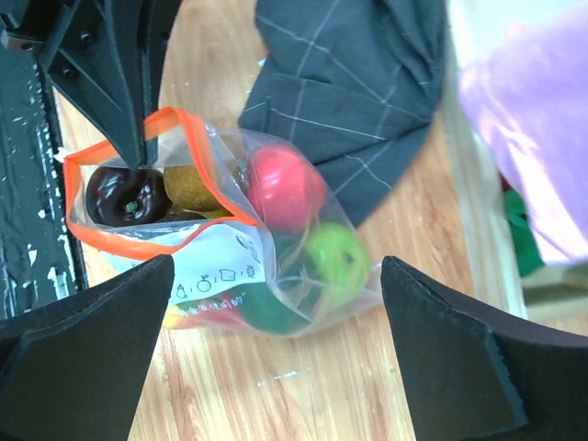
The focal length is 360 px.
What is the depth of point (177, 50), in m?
0.388
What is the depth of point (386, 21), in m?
0.378
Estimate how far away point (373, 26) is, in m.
0.369
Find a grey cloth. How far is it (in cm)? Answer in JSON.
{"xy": [350, 82], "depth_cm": 36.1}
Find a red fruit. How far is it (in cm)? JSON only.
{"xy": [285, 193], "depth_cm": 27.7}
